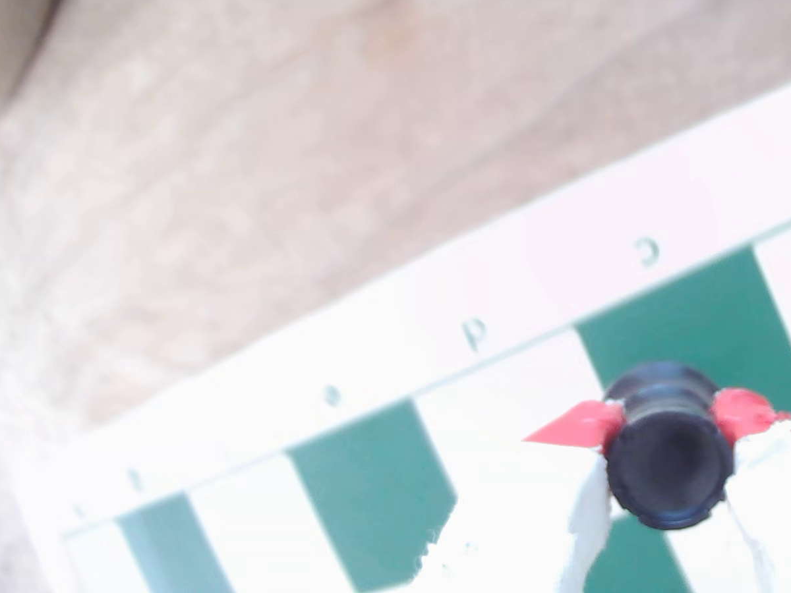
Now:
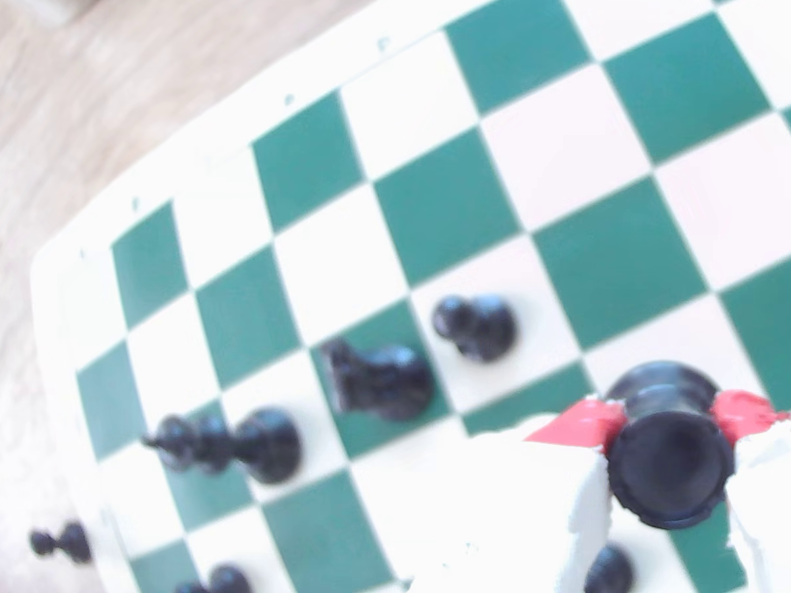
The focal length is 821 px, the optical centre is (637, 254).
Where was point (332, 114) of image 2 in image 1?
[406, 434]
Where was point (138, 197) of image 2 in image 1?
[135, 469]
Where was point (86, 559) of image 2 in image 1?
out of view
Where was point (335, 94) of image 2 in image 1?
[404, 400]
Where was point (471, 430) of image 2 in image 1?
out of view
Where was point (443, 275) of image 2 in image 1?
out of view
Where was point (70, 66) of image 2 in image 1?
out of view
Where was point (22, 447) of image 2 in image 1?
out of view
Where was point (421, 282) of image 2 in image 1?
out of view
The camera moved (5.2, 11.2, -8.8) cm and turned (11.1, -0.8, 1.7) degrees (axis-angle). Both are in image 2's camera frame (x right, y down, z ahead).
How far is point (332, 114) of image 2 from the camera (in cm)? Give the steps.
Same point in image 1: (406, 434)
Lens distortion: too large to triangulate
Depth by eye ≈ 23.7 cm
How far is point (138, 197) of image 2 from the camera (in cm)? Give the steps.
Same point in image 1: (135, 469)
Lens distortion: too large to triangulate
Depth by eye ≈ 24.4 cm
